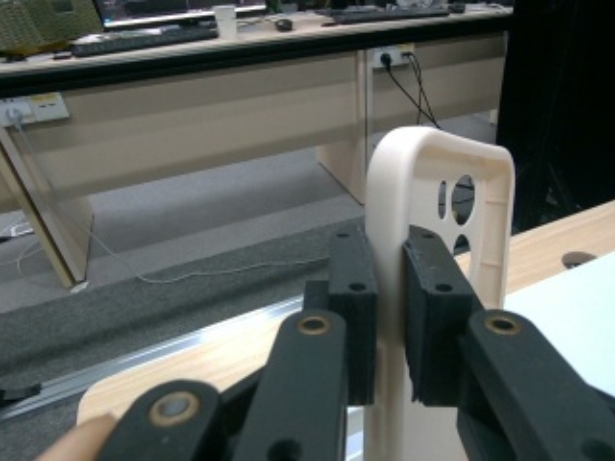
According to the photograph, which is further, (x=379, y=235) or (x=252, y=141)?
(x=252, y=141)

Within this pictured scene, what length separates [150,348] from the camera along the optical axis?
4.327ft

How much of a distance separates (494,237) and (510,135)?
4.403ft

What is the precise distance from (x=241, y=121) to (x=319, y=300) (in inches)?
61.39

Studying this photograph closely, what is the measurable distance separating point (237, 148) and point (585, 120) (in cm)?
120.1

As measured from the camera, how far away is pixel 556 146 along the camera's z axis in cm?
132.0

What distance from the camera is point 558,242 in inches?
19.89

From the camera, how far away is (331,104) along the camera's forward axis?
162.4 centimetres

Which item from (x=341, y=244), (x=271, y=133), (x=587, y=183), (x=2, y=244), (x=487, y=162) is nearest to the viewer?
(x=341, y=244)

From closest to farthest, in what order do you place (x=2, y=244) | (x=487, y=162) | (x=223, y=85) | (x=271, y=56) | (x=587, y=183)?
1. (x=487, y=162)
2. (x=271, y=56)
3. (x=587, y=183)
4. (x=223, y=85)
5. (x=2, y=244)

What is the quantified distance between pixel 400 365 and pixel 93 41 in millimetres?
1692

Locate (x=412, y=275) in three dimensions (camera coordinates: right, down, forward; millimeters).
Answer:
(22, 10, 87)

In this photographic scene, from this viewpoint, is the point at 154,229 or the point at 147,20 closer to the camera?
the point at 147,20

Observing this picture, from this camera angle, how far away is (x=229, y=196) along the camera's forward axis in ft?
6.91

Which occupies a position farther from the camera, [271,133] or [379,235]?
[271,133]

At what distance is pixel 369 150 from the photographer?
1.76 m

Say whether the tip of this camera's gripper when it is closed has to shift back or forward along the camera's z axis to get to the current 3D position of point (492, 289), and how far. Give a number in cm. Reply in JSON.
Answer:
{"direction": "forward", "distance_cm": 9.0}

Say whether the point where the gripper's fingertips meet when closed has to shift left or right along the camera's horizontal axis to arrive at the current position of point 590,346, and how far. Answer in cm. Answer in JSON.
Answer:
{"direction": "right", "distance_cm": 23.4}

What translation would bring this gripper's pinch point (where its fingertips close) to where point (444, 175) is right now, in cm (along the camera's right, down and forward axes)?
(3.4, -2.9, 4.7)

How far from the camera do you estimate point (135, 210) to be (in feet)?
6.84

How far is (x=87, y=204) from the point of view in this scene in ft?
6.68

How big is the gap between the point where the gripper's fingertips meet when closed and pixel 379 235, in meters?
0.01

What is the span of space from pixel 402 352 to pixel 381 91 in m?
1.66

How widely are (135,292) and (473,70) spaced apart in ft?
5.27

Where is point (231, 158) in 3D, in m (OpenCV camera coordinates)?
(-0.287, -0.277, 1.641)

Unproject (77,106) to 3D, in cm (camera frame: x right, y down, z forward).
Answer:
(-71.6, -38.9, 137.6)

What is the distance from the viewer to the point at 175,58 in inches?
39.23
